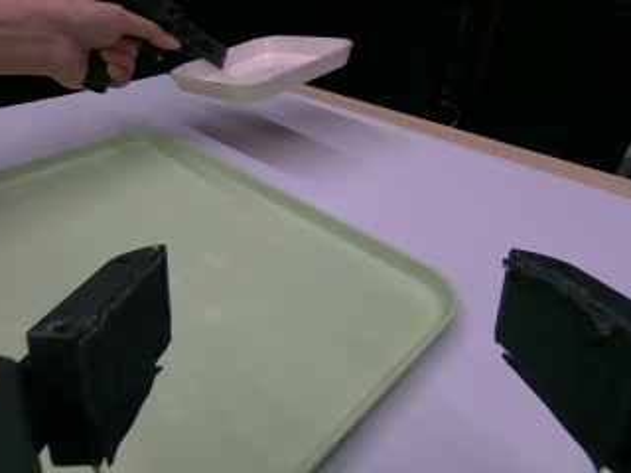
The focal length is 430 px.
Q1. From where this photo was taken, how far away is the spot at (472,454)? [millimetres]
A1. Depth: 198 millimetres.

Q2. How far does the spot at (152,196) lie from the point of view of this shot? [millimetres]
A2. I'd say 361 millimetres.

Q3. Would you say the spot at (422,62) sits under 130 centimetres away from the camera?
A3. no

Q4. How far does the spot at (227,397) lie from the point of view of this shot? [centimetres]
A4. 21.0 centimetres.

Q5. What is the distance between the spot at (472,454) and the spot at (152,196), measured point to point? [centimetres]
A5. Close to 29.9 centimetres.

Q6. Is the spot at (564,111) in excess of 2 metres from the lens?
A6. no

